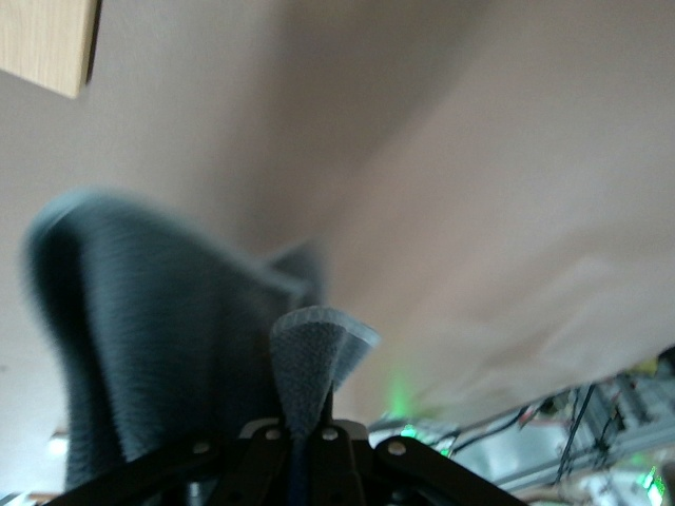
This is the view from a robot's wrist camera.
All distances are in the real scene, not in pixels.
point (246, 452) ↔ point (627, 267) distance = 55 centimeters
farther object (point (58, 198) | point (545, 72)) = Point (58, 198)
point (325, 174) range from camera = 38 centimeters
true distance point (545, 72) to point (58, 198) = 44 centimeters
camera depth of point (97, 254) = 18 centimeters
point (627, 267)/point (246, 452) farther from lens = Point (627, 267)
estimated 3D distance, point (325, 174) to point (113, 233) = 22 centimeters
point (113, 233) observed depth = 18 centimeters
